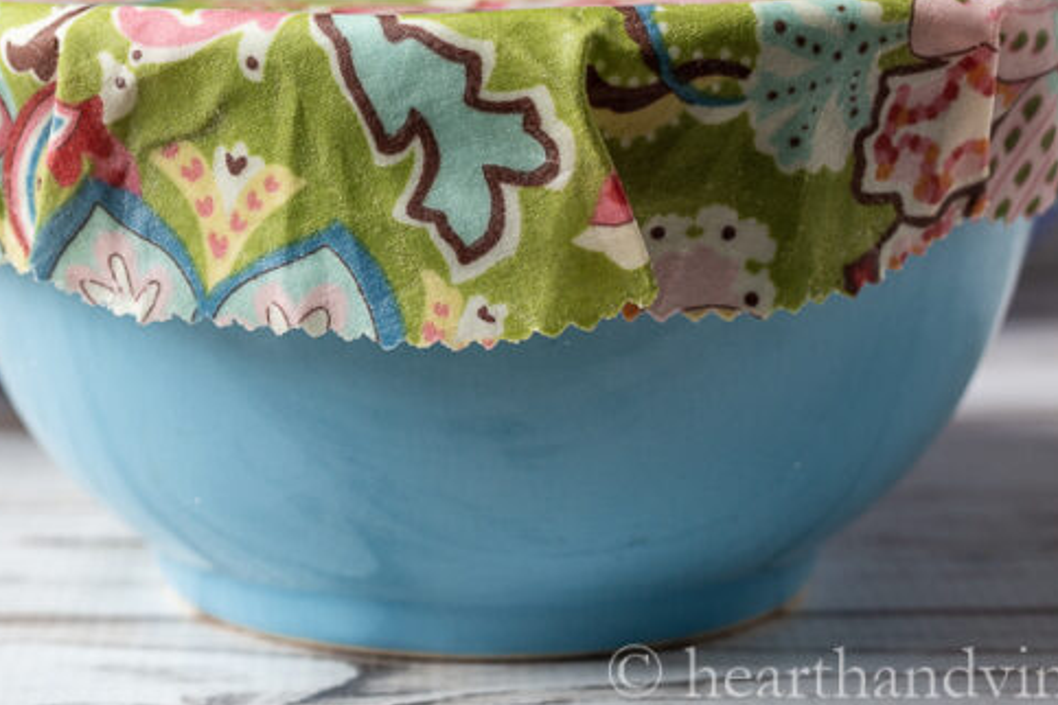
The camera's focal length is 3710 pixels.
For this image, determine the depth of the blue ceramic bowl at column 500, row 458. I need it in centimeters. Approx. 60.3 centimeters
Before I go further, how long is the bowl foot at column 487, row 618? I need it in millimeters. Approx. 106 millimeters
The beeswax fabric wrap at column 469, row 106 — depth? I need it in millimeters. Approx. 570 millimeters
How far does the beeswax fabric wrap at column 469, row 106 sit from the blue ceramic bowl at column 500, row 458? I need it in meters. Approx. 0.067 meters
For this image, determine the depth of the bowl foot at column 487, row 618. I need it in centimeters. Approx. 64.3 centimeters
